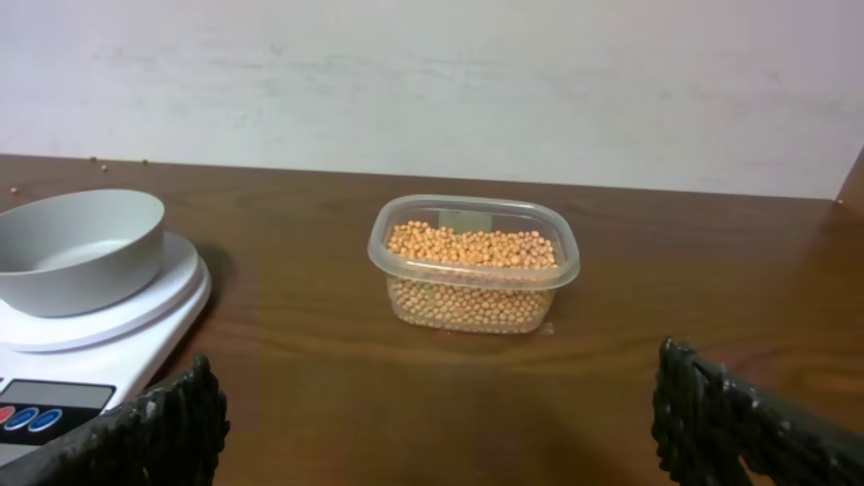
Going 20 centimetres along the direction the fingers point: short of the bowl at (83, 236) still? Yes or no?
yes

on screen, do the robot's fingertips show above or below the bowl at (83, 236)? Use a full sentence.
The robot's fingertips appear below the bowl at (83, 236) in the picture.

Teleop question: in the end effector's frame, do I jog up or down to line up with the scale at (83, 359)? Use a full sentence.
In gripper coordinates, pointing straight at the scale at (83, 359) requires the gripper to move down.

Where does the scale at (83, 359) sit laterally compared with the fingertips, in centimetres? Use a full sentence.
Seen from the wrist camera, the scale at (83, 359) is offset from the fingertips by 22.6 centimetres to the left.

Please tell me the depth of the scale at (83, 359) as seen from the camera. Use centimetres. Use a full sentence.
The estimated depth of the scale at (83, 359) from the camera is 28.3 centimetres.

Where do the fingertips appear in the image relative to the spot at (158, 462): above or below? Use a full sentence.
The fingertips appear above the spot at (158, 462) in the image.

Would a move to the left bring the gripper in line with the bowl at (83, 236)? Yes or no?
yes

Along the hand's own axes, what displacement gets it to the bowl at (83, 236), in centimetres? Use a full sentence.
The fingertips will meet the bowl at (83, 236) after a gripper-frame move of 28.2 centimetres to the left, 7.2 centimetres down and 24.8 centimetres forward.

